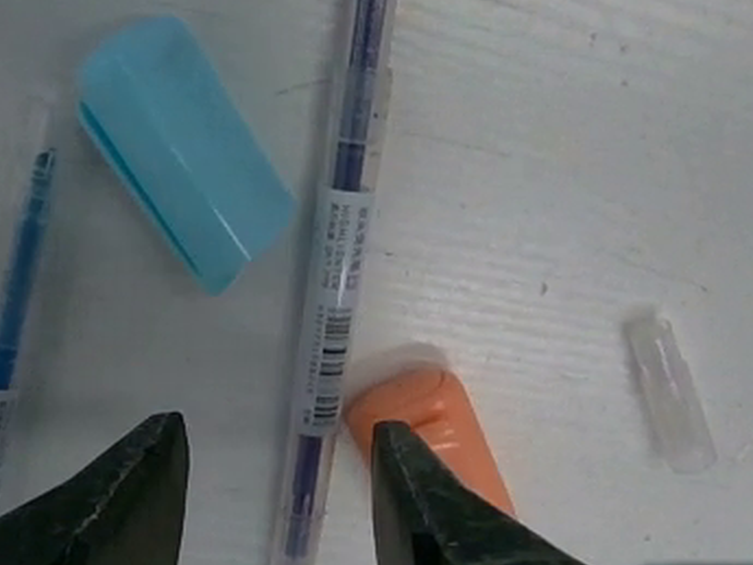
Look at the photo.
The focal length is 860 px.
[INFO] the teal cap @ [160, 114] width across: 0.022 metres
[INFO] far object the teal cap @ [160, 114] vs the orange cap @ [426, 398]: the orange cap
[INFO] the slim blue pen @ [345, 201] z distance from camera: 0.157 metres
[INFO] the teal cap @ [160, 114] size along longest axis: 0.041 metres
